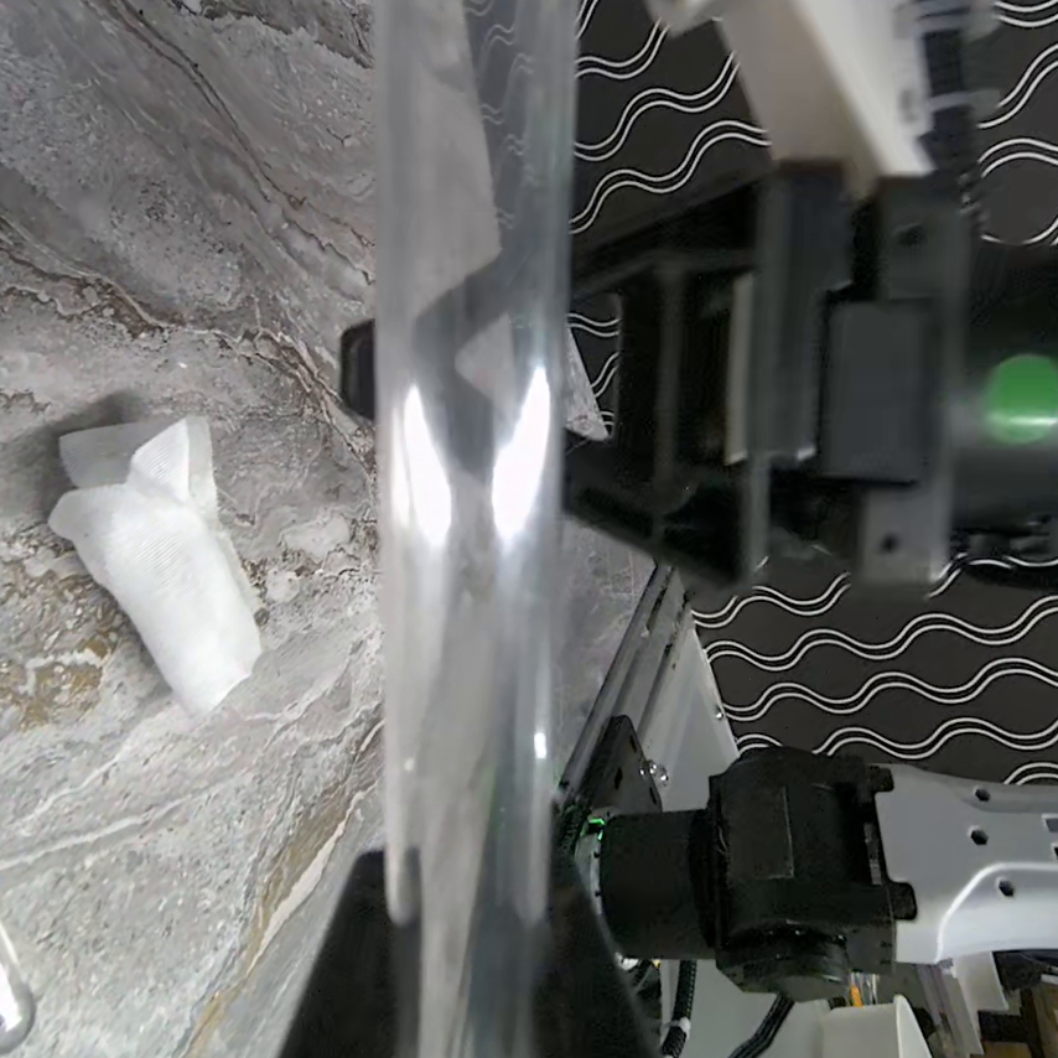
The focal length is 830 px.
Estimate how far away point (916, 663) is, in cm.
63.5
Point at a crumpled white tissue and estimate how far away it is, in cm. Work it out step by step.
Position in the image: (161, 556)
Edges: (115, 426), (194, 710)
Span in the image = √((194 − 115)² + (710 − 426)²) = 295 px
Real span ≈ 8.4 cm
Distance from the camera = focal length × real span ÷ span in the image = 830 × 8.4 ÷ 295 = 23.6 cm
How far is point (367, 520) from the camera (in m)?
0.358
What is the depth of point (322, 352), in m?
0.362
